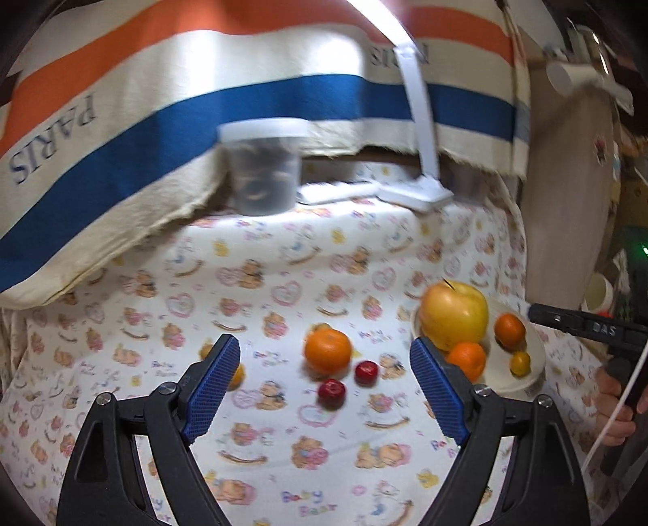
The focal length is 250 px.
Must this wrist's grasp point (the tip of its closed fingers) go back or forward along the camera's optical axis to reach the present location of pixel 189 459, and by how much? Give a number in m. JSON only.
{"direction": "back", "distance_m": 0.089}

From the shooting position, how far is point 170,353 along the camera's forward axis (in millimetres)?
250

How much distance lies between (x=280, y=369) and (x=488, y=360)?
0.247m

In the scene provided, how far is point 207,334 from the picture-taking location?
273mm

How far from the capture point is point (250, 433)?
17.7 cm

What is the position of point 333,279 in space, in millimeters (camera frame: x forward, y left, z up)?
(306, -13, -11)

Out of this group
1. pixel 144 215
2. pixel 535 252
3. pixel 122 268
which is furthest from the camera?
pixel 535 252

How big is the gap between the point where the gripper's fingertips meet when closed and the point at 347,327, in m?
0.190

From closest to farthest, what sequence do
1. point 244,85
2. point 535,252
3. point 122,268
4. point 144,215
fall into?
point 144,215 < point 122,268 < point 244,85 < point 535,252

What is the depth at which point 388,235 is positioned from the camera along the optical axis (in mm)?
307

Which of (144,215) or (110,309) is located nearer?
(144,215)

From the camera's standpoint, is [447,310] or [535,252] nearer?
[447,310]

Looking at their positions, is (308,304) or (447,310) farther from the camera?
(308,304)

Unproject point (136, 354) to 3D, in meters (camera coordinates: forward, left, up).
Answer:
(0.237, 0.235, -0.106)

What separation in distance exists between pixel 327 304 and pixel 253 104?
0.908 ft

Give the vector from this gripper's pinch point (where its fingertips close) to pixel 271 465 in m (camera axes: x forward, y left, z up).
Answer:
(0.021, 0.041, -0.122)

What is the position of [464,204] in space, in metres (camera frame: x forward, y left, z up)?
(0.367, -0.243, 0.112)

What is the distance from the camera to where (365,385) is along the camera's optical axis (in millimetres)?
231

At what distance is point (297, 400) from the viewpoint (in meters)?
0.215

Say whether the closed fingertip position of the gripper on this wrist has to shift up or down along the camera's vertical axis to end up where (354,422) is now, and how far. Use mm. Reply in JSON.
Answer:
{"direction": "down", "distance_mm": 102}

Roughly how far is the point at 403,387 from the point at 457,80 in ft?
1.291

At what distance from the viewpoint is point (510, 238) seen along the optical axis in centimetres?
39.7

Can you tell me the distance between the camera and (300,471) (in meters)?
0.148

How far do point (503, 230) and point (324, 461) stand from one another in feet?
1.569

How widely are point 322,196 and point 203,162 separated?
0.152 metres

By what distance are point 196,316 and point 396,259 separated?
26.7 cm

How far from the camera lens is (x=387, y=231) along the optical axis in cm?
30.5
